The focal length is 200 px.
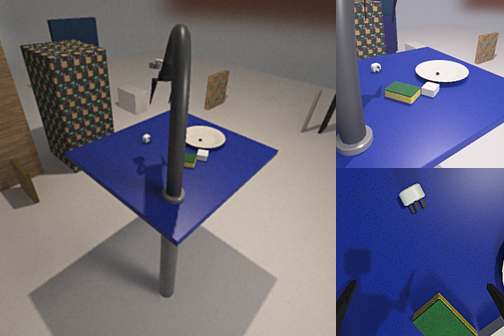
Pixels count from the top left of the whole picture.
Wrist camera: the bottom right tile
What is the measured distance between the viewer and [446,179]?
0.35m

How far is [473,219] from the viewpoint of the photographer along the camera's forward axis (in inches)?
14.34

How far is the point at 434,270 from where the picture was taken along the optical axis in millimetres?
390

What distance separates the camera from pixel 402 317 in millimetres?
417

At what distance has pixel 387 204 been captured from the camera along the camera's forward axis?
0.37m

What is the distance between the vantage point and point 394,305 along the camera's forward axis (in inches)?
16.22

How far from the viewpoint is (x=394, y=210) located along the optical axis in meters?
0.37

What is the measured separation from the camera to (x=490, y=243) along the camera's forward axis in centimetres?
37.3

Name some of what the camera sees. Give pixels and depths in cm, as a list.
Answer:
- sponge (446, 328): 38.1 cm
- plug (412, 196): 32.4 cm
